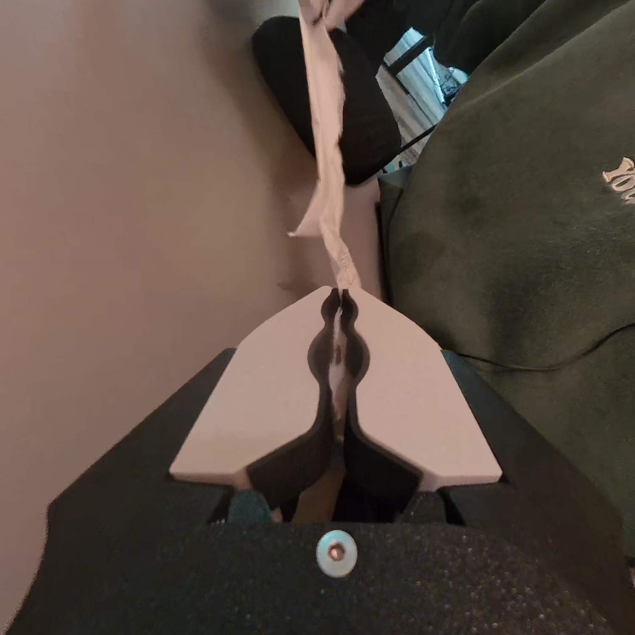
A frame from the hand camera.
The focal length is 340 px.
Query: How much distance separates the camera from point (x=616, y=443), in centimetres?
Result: 17.1 centimetres.
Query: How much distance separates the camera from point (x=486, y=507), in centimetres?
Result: 5.7 centimetres.
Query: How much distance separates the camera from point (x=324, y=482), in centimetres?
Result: 16.6 centimetres.
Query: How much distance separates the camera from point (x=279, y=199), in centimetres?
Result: 20.9 centimetres.
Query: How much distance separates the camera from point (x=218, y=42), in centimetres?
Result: 21.3 centimetres.
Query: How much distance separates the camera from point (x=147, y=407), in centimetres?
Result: 12.3 centimetres.
